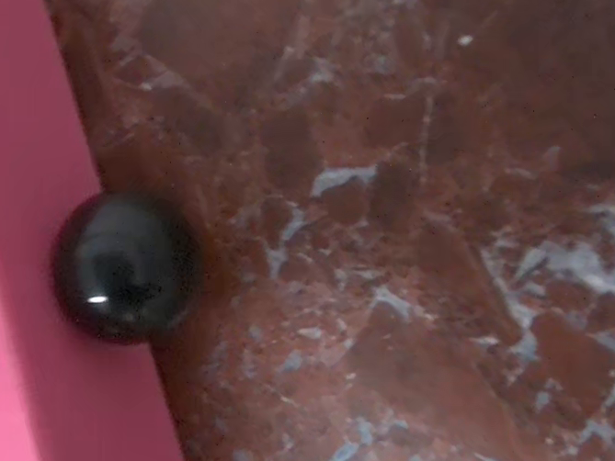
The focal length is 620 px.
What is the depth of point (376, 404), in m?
0.140
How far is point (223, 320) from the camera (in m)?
0.151
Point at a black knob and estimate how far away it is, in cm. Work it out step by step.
Location: (123, 252)
Edges: (53, 268), (199, 268)
Span in pixels = 199 - 53 = 146 px
Actual span ≈ 2.9 cm
Distance from the camera = focal length · actual span / span in pixels = 620 · 2.9 / 146 = 12.3 cm
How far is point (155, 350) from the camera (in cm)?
15.7
